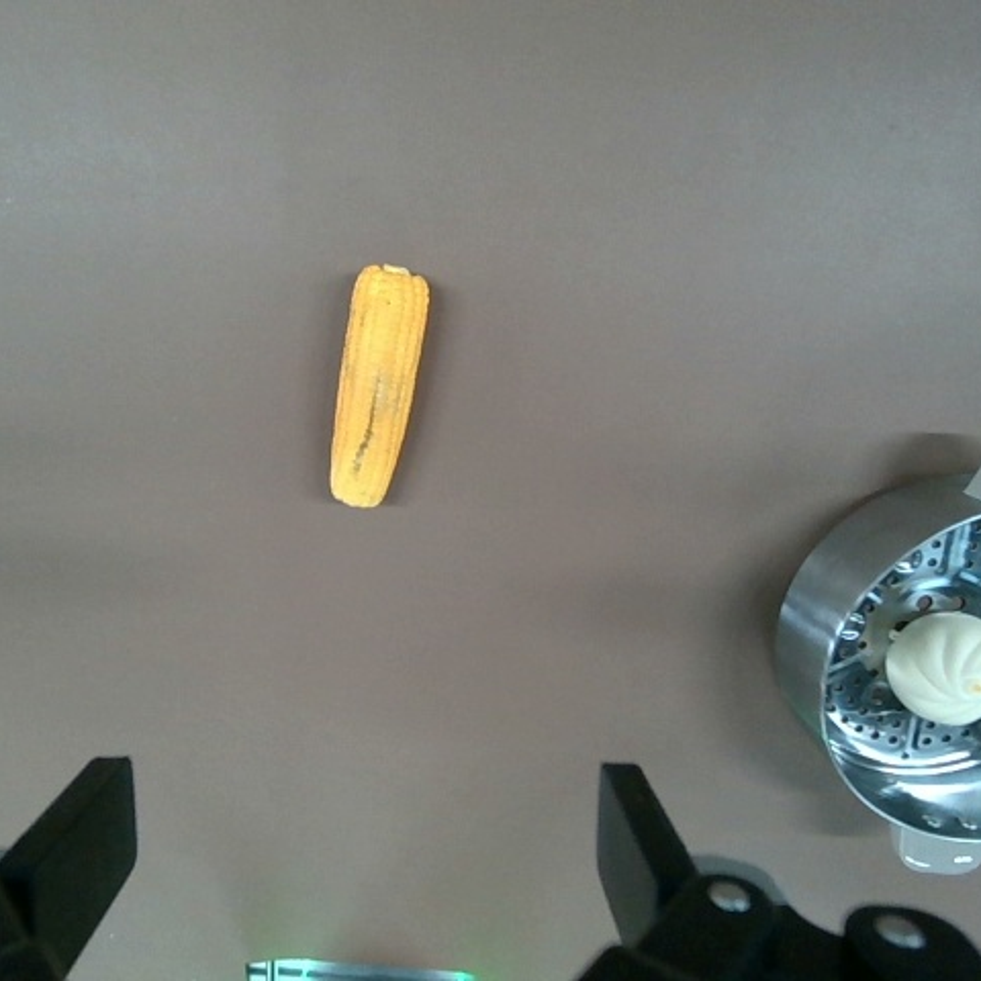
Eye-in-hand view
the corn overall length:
16 centimeters
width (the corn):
5 centimeters
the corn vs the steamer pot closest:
The corn
